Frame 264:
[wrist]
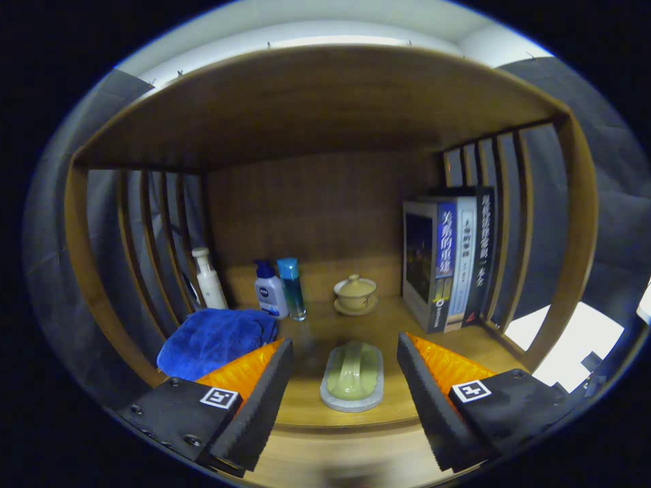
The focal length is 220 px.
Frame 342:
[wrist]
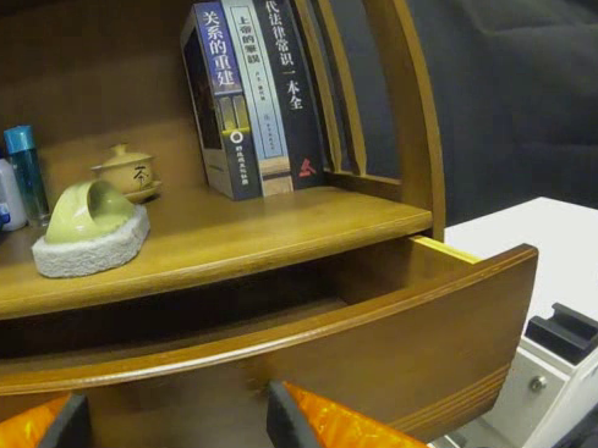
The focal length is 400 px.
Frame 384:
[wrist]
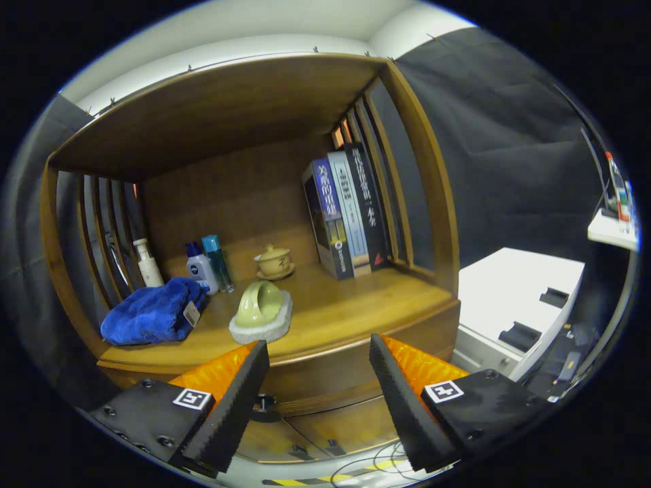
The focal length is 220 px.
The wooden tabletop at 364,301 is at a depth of 29.9 centimetres.
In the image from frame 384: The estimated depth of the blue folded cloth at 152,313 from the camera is 23.3 centimetres.
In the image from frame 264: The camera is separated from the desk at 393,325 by 37.8 centimetres.
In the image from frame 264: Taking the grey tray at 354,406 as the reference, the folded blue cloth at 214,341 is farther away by 9.4 centimetres.
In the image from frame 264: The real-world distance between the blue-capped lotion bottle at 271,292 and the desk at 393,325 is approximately 24.8 centimetres.
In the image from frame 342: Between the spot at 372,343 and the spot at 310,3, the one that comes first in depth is the spot at 372,343.
